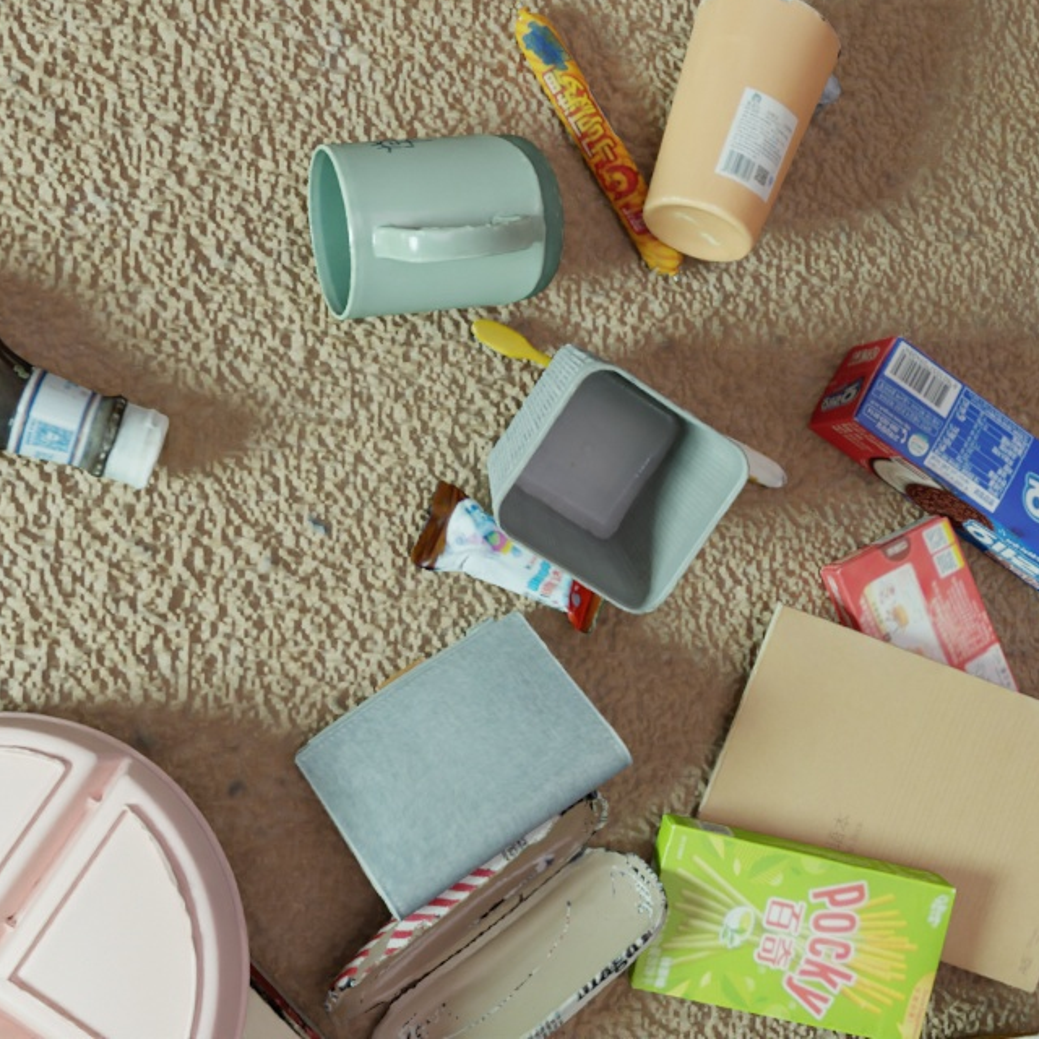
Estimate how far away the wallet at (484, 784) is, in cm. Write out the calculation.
Edges: (342, 839), (575, 682)
Actual size ≈ 13.3 cm
Apparent size = √((575 − 342)² + (839 − 682)²) = 281 px
Focal length ≈ 1490 px
Distance from the camera = focal length × actual size / apparent size = 1490 × 13.3 / 281 = 70.5 cm
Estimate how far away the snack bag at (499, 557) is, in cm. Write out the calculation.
Edges: (419, 531), (601, 603)
Actual size ≈ 9.7 cm
Apparent size = √((601 − 419)² + (603 − 531)²) = 196 px
Distance from the camera = focal length × actual size / apparent size = 1490 × 9.7 / 196 = 73.7 cm
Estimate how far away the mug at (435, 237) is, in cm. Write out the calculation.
Edges: (309, 226), (563, 226)
Actual size ≈ 11.8 cm
Apparent size = 563 − 309 = 254 px
Distance from the camera = focal length × actual size / apparent size = 1490 × 11.8 / 254 = 69.2 cm
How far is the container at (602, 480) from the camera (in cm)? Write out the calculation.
Edges: (513, 418), (705, 545)
Actual size ≈ 10.8 cm
Apparent size = √((705 − 513)² + (545 − 418)²) = 230 px
Distance from the camera = focal length × actual size / apparent size = 1490 × 10.8 / 230 = 70.0 cm
